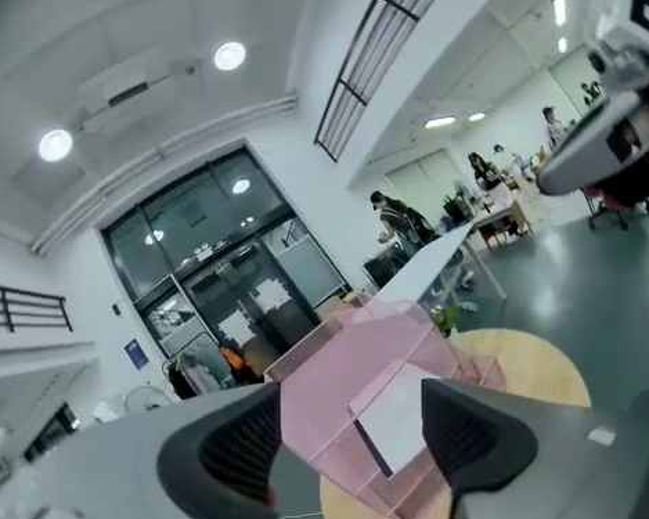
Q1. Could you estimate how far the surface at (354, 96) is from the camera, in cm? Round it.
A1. 286 cm

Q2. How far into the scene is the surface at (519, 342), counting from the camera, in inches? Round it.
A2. 12 in

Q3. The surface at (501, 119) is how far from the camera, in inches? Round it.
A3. 145 in

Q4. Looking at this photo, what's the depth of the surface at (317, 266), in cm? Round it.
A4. 393 cm

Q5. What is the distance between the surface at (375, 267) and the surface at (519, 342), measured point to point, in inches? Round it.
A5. 123 in

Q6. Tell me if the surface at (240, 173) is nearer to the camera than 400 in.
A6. Yes

